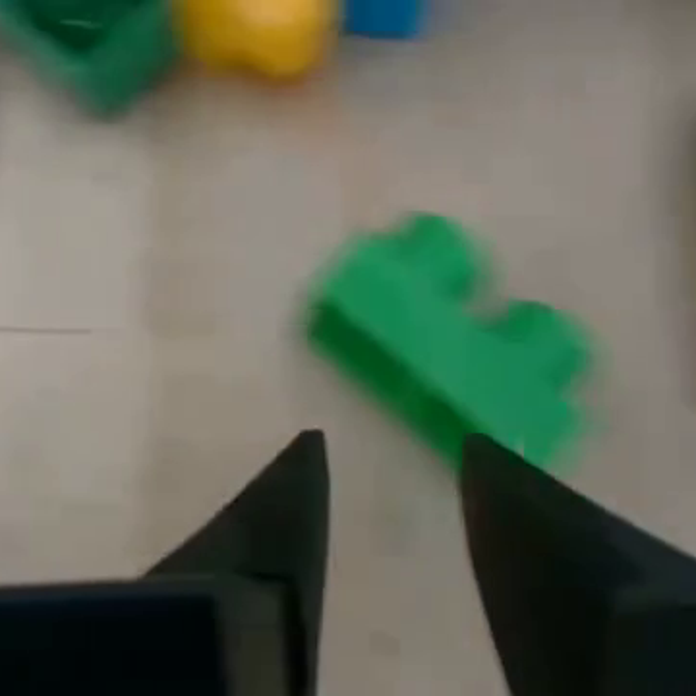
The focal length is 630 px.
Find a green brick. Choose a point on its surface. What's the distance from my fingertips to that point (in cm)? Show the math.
Where the fingertips would meet: pixel (402, 458), depth: about 10.9 cm
Green brick: pixel (453, 362), depth: about 12.9 cm
Ahead = object depth - fingertip depth = 12.9 - 10.9 = 2.0 cm
Right of the fingertips: about 1.2 cm
Down from the fingertips: about -1.6 cm
Straight-line distance = sqrt(ahead^2 + right^2 + down^2) = sqrt(2.0^2 + 1.2^2 + (-1.6)^2) = 2.8 cm
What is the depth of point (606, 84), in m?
0.18
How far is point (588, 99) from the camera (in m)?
0.18
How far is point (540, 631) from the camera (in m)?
0.07
